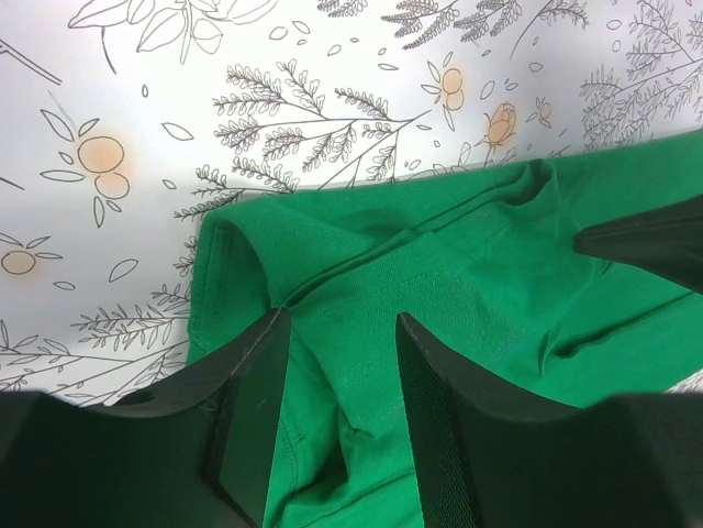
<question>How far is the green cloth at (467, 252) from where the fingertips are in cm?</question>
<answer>8.3 centimetres.</answer>
